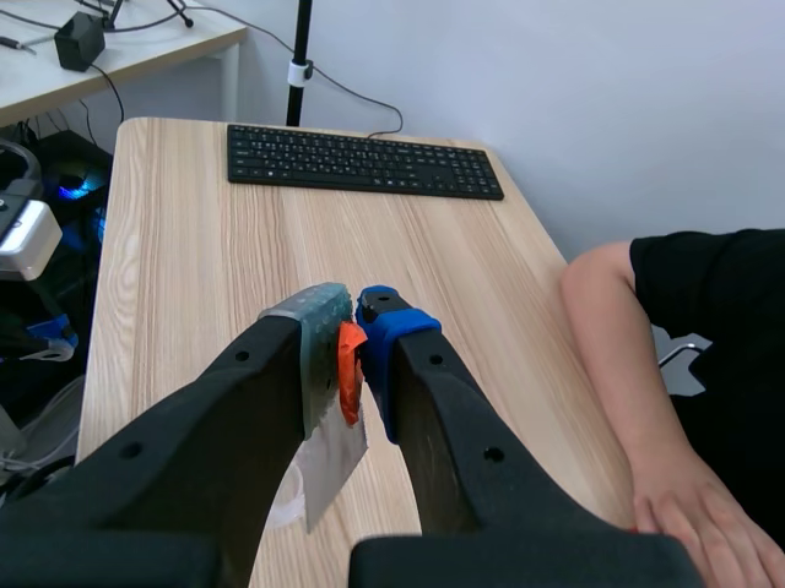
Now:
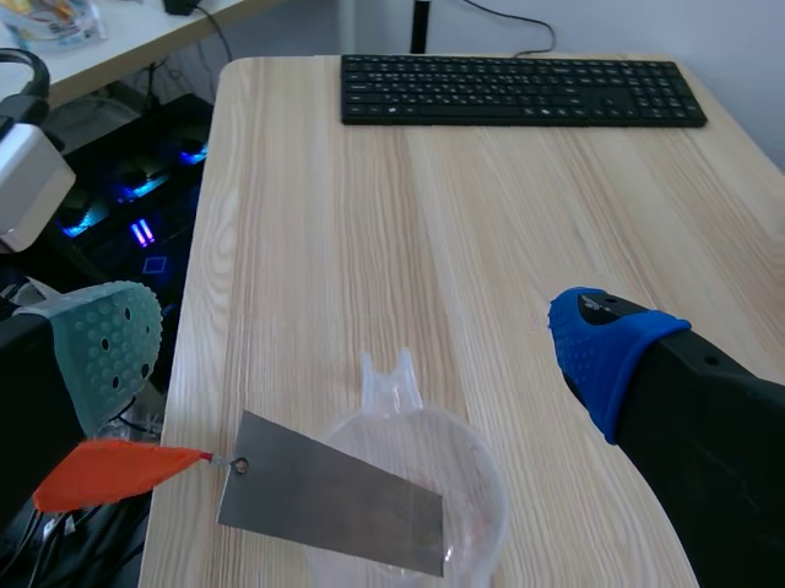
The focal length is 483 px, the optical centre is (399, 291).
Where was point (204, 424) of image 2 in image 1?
[117, 417]
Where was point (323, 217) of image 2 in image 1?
[212, 258]
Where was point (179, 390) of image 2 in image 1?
[94, 392]
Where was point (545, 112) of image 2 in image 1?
[389, 182]
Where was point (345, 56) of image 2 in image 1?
[231, 126]
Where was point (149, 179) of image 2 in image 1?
hidden
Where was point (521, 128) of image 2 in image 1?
[372, 193]
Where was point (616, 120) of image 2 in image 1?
[441, 192]
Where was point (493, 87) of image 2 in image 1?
[351, 160]
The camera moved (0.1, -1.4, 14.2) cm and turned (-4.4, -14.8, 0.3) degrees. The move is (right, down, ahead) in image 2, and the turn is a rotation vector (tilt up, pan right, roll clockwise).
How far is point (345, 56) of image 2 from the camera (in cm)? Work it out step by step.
Same point in image 1: (231, 126)
Lens distortion: small
Corrected for the turn = (231, 126) rotated by (4.4, 14.8, -0.3) degrees = (358, 94)
Shift in y = 94 − 56 = 38 px
Pixels from centre = 94 − 291 = -197 px
Depth = (focal length × move down − pixels from centre × move ahead) ÷ shift = (483 × (-1.4) − (-197) × 14.2) ÷ 38 = (-676.2 − (-2797.4)) ÷ 38 = 2121.2 ÷ 38 = 55.8 cm
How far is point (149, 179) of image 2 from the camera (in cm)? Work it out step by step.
Same point in image 1: hidden, so can't triangulate
Estimated depth ≈ 80.7 cm
